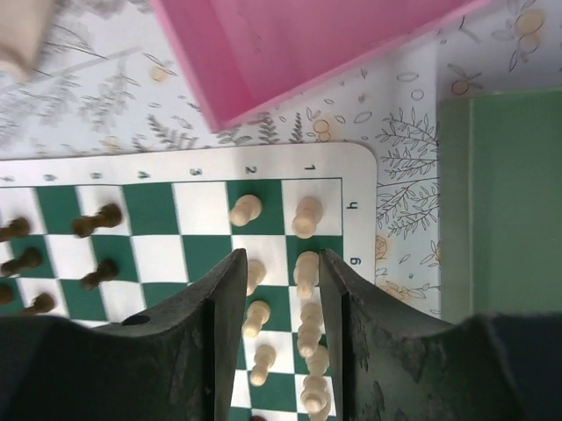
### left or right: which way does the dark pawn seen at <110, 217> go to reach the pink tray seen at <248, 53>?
right

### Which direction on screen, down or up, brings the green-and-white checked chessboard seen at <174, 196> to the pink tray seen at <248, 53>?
up

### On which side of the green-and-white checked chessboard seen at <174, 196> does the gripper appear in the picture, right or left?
right

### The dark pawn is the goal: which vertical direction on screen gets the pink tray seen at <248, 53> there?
down

